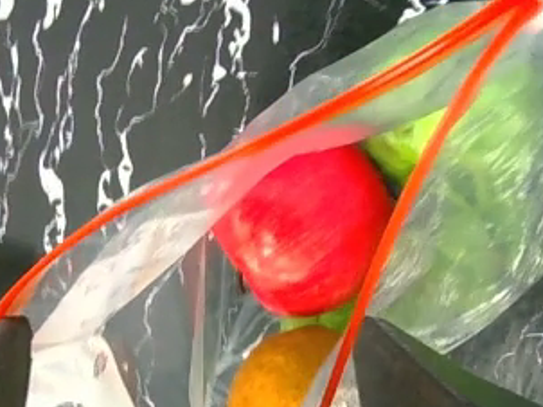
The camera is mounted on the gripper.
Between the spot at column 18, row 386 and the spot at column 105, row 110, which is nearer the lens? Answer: the spot at column 18, row 386
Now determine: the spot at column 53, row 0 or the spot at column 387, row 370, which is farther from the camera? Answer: the spot at column 53, row 0
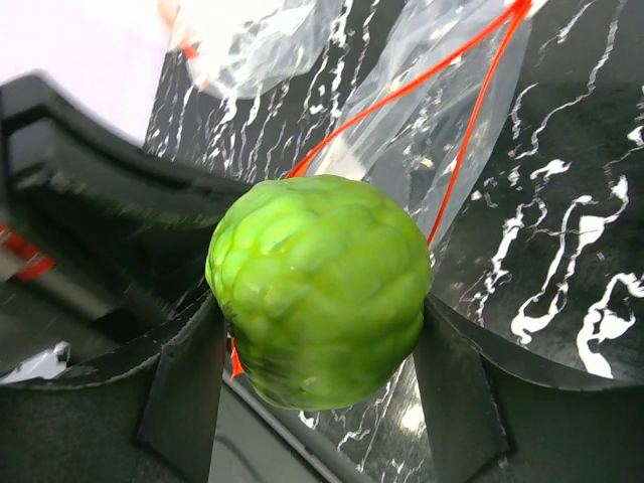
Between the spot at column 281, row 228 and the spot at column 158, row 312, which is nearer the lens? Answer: the spot at column 281, row 228
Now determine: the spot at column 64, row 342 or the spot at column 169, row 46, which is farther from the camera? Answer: the spot at column 169, row 46
